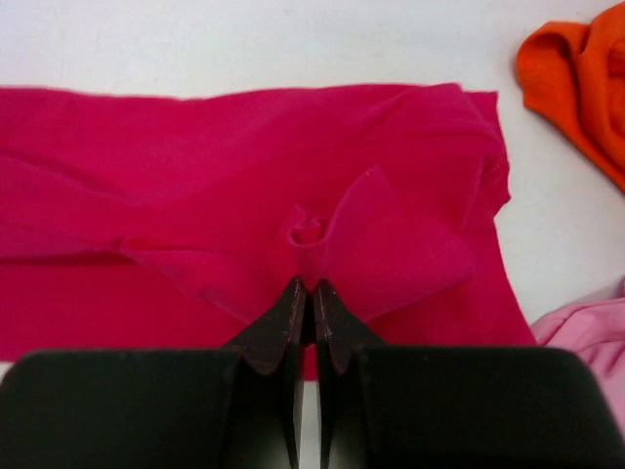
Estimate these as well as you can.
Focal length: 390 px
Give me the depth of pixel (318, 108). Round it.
0.24 m

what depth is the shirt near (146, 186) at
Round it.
0.22 m

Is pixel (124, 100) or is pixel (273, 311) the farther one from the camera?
pixel (124, 100)

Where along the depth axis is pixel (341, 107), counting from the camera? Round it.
0.25 m

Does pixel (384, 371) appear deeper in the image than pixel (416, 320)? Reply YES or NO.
NO

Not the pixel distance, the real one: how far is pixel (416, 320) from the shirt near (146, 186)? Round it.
0.18 m

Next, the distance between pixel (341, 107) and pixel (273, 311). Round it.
0.18 m

